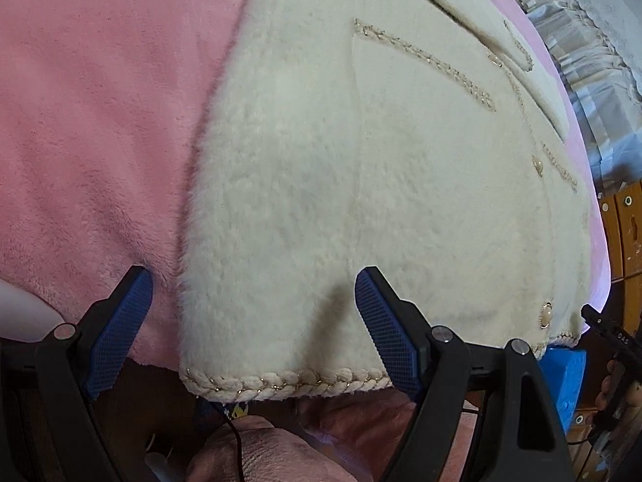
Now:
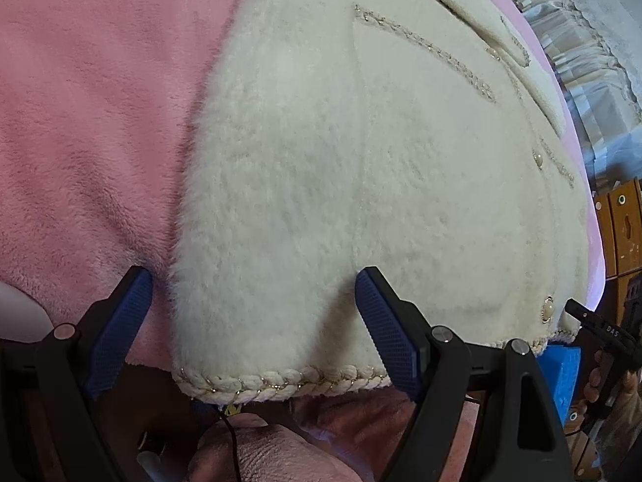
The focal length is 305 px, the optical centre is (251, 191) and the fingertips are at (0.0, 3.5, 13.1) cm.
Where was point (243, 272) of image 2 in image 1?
[244, 284]
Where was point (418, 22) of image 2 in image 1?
[418, 33]
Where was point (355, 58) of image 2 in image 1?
[352, 75]
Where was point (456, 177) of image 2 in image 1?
[450, 189]
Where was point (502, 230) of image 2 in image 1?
[496, 239]
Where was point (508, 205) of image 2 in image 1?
[503, 214]
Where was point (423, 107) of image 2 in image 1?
[418, 122]
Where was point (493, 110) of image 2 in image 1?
[492, 119]
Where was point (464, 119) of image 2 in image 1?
[460, 130]
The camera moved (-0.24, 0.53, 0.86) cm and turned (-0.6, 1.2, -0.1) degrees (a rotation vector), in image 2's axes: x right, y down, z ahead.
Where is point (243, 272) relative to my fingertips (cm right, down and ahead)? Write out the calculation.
In image 1: (244, 284)
Lens distortion: small
Corrected for the turn = (244, 284) rotated by (0.6, -1.2, 0.1) degrees = (237, 281)
Disparity in y = 281 - 272 = 9 px, too small to triangulate
Depth by eye ~ 9.3 cm
Right of the camera = (x - centre x) * depth / focal length = (243 - 251) * 9.3 / 305 = -0.2 cm
Down from the camera = (y - centre y) * depth / focal length = (272 - 191) * 9.3 / 305 = 2.5 cm
Offset = (right, down, depth) - fingertips = (-0.2, 2.5, 9.3) - (0.0, 3.5, 13.1) = (-0.2, -1.0, -3.8) cm
Between the fingers? no
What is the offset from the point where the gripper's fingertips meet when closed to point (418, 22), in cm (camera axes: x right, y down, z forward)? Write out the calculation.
In image 1: (418, 33)
Lens distortion: too large to triangulate
Depth by eye ~ 18.3 cm
Right of the camera ~ 13.0 cm
Down from the camera ~ -13.1 cm
Offset = (right, down, depth) - fingertips = (13.0, -13.1, 18.3) - (0.0, 3.5, 13.1) = (13.0, -16.6, 5.2) cm
Between the fingers? no
